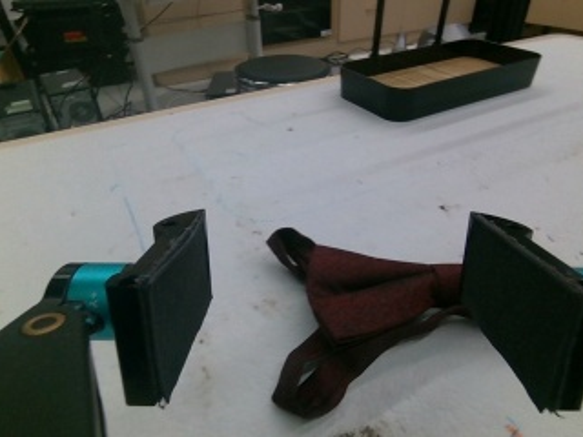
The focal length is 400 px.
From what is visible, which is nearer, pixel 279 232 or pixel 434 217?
pixel 279 232

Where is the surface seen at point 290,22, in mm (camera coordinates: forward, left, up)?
(2854, 6, 1418)

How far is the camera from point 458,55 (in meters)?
0.469

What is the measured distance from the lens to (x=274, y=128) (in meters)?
0.350

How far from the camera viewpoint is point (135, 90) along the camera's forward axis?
2455mm

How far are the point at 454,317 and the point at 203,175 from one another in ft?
0.630

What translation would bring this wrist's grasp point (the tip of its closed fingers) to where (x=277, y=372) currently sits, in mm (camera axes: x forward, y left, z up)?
(44, 17, -54)

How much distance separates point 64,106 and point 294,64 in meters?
0.851

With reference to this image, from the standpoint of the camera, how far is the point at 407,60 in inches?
17.40

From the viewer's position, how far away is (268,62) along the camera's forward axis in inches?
51.76

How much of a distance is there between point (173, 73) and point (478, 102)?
2.439m

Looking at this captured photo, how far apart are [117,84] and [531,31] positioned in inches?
93.40

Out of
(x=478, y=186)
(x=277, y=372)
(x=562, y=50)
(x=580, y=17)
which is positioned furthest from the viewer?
(x=580, y=17)

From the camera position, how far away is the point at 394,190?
0.262 metres

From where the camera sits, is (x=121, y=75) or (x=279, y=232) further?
(x=121, y=75)

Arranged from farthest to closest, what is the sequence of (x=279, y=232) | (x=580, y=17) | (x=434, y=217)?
(x=580, y=17), (x=434, y=217), (x=279, y=232)

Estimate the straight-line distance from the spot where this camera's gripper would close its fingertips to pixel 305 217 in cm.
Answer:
12.7

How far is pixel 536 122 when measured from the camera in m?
0.341

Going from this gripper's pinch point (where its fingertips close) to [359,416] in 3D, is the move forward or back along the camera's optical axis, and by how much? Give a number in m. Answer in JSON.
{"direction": "forward", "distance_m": 0.029}

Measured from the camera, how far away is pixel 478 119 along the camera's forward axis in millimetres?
352

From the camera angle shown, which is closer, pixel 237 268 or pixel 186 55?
pixel 237 268

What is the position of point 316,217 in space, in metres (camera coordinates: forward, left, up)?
(0.240, -0.015, 0.001)

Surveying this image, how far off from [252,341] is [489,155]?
0.231 meters

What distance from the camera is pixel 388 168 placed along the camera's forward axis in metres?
0.286

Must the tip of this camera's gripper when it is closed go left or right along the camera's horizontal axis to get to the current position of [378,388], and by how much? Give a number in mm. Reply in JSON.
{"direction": "right", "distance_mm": 22}

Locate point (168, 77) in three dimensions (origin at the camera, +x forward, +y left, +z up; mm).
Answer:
(2496, 774, 889)

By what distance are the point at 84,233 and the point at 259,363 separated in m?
0.141
